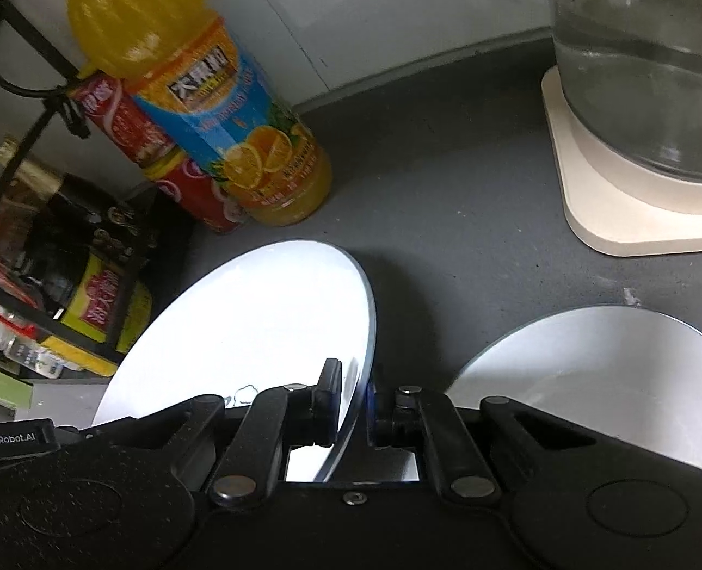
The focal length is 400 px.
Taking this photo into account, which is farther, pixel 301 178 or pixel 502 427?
pixel 301 178

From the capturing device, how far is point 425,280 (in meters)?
0.249

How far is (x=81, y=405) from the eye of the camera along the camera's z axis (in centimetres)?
36.4

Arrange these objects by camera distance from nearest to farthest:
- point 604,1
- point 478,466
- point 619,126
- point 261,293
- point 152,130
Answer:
point 478,466
point 604,1
point 619,126
point 261,293
point 152,130

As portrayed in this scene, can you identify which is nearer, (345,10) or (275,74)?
(345,10)

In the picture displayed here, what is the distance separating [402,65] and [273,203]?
150mm

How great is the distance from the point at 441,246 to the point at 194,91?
0.183 metres

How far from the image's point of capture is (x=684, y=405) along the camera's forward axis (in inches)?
5.26

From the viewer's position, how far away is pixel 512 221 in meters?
0.238

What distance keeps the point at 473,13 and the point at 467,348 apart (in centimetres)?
23.8

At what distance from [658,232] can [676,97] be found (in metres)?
0.077

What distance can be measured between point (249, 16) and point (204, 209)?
0.549ft

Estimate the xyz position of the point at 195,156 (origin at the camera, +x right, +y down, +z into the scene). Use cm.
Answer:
(-10.9, -8.9, 25.7)

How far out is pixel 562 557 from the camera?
1.49 inches

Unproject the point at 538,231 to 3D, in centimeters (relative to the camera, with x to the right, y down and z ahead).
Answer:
(11.5, -3.2, 22.7)

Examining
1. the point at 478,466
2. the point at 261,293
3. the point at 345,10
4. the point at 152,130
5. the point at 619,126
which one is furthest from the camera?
the point at 152,130

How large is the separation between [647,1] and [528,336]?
0.154m

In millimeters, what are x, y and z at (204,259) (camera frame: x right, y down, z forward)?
(-137, -24, 363)

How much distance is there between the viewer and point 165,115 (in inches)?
8.64

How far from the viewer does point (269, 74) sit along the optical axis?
0.965 ft

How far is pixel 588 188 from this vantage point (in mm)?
194

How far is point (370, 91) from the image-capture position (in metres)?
0.295
